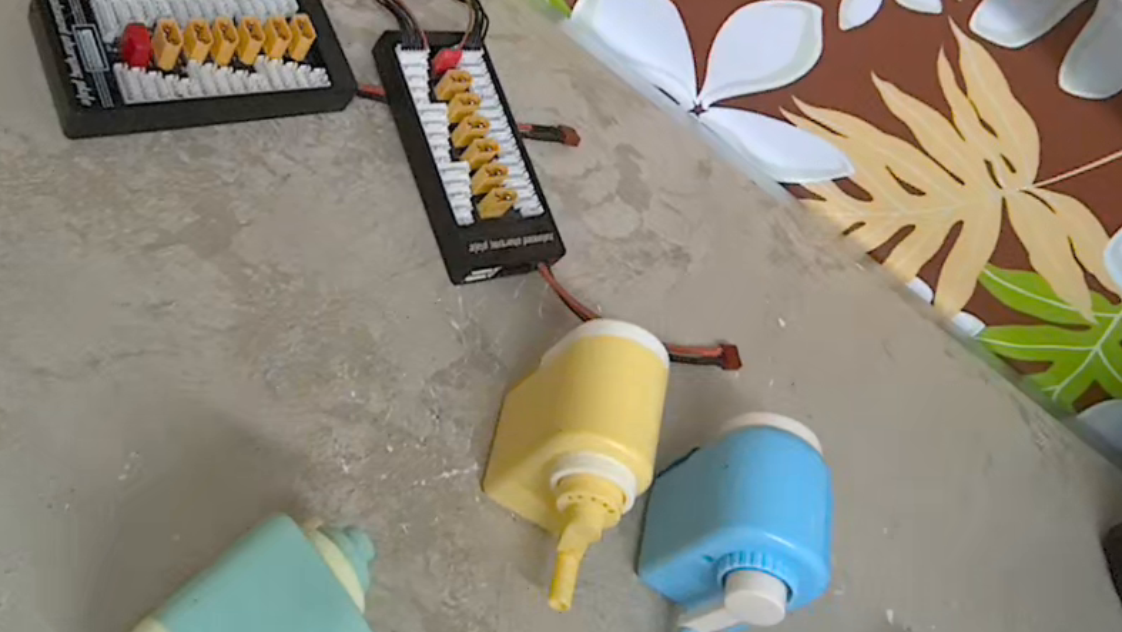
How wide is the blue pencil sharpener at column 739, row 502, so I know how far to open the claw? Answer in a sentence. Answer: The width across the blue pencil sharpener at column 739, row 502 works out to 9.6 centimeters.
Looking at this photo, what's the depth of the blue pencil sharpener at column 739, row 502? Answer in a sentence. Answer: Looking through the camera, the blue pencil sharpener at column 739, row 502 is about 41.9 centimeters away.
